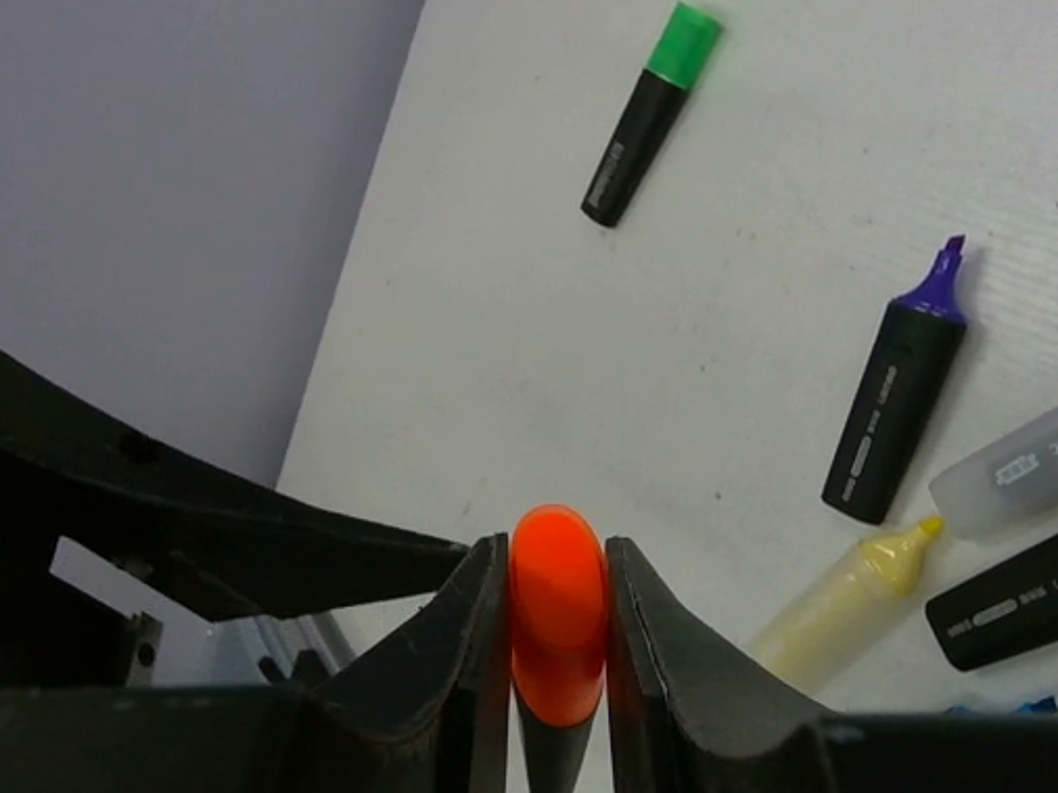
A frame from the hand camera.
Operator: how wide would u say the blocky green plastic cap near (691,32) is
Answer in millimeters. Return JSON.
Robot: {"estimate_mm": 24}
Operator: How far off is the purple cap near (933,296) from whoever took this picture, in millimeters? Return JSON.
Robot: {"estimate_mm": 267}
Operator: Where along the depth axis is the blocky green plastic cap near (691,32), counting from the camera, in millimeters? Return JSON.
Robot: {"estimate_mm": 363}
